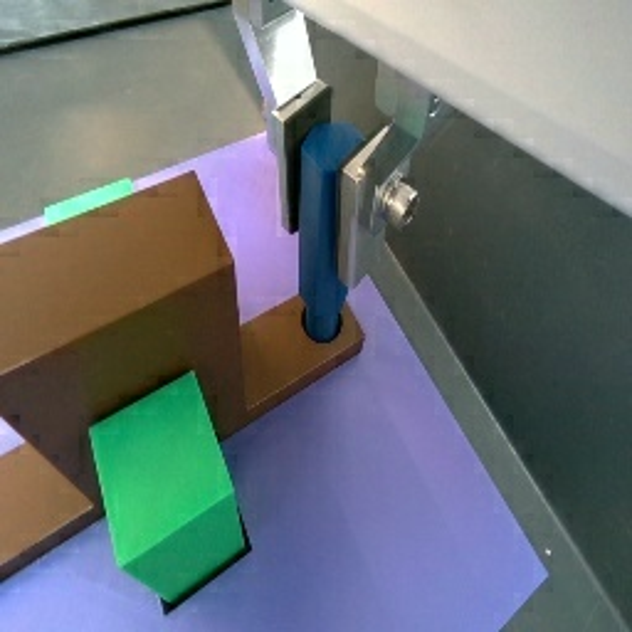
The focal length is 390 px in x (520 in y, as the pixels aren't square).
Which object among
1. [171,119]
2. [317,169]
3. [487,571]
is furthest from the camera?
[171,119]

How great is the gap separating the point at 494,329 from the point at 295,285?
0.124 meters

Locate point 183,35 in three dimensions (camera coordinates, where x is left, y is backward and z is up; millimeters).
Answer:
(127, -387, 213)

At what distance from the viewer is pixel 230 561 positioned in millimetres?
143

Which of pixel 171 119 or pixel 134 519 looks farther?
pixel 171 119

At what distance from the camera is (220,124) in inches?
13.09

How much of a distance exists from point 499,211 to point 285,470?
162 mm

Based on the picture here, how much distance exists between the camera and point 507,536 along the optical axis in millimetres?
155

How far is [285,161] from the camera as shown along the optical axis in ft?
0.442

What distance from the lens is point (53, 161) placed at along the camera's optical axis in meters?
0.296

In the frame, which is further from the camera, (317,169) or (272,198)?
(272,198)

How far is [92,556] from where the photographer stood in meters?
0.139

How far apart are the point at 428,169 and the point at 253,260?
0.129 meters

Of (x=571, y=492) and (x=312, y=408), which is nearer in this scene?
(x=312, y=408)

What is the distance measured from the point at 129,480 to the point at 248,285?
0.108 m

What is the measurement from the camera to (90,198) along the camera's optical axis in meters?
0.139

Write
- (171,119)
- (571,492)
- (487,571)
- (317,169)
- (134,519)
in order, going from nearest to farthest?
(134,519) → (317,169) → (487,571) → (571,492) → (171,119)

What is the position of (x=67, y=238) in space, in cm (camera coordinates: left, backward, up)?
(6.4, -10.1, 1.5)

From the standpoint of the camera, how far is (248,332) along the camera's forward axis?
0.573 ft

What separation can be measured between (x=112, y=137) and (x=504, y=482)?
343mm

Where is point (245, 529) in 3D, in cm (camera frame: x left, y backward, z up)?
(2.5, -14.8, -6.2)

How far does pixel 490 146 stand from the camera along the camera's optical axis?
0.717ft

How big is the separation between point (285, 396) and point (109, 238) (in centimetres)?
9.0
